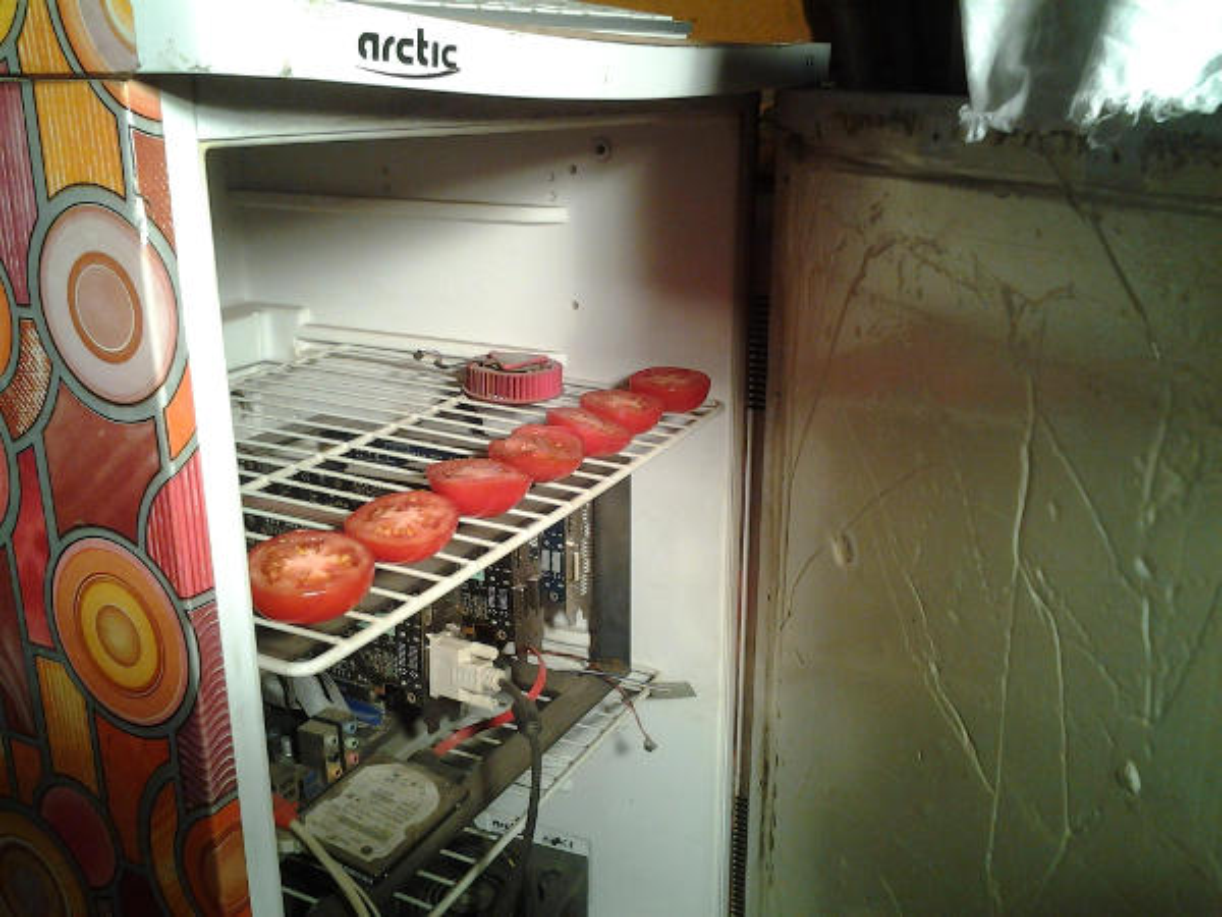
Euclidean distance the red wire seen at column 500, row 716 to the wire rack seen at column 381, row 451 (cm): 24.8
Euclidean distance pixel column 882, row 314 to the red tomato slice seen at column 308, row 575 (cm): 31.6
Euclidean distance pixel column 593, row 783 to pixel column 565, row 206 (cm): 42.7
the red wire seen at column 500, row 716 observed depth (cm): 114.4
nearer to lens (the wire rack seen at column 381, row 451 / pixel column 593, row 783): wire rack seen at column 381, row 451
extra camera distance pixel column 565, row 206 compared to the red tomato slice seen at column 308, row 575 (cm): 32.5
